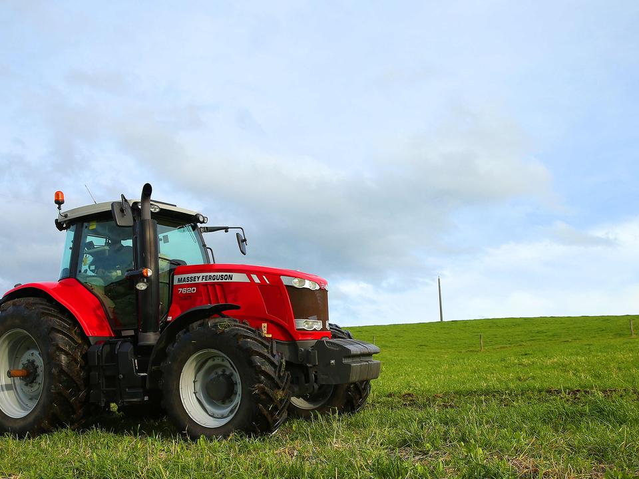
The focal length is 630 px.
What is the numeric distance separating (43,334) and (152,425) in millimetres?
1829

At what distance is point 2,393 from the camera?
8.52 meters

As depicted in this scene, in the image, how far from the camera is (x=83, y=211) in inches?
355

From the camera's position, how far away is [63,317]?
26.6 feet

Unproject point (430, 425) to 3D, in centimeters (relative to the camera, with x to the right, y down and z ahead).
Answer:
(115, 193, 657)

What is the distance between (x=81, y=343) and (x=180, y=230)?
6.55ft

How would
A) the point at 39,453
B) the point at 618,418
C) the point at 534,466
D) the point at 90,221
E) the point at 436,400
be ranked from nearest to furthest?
1. the point at 534,466
2. the point at 39,453
3. the point at 618,418
4. the point at 90,221
5. the point at 436,400

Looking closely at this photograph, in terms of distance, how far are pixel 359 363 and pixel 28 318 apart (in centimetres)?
428

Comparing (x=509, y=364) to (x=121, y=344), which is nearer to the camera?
(x=121, y=344)

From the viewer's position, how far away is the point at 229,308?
7.19 m

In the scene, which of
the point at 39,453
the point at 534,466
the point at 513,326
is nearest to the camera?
the point at 534,466

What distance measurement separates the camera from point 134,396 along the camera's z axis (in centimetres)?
750

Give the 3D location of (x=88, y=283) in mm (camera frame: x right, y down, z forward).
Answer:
(-3155, 605, 8656)

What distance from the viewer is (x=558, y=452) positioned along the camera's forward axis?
525cm

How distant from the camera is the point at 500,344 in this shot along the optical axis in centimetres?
4412

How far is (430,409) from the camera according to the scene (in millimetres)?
8406

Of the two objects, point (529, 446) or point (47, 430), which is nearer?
point (529, 446)

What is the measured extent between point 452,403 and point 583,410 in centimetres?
312

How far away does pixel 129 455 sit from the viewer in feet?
18.6

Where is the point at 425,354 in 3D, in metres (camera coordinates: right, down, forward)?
(5.60, 6.14, 33.72)

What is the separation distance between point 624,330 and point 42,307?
151ft

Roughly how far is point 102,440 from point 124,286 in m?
2.24

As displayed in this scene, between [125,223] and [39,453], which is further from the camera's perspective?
[125,223]
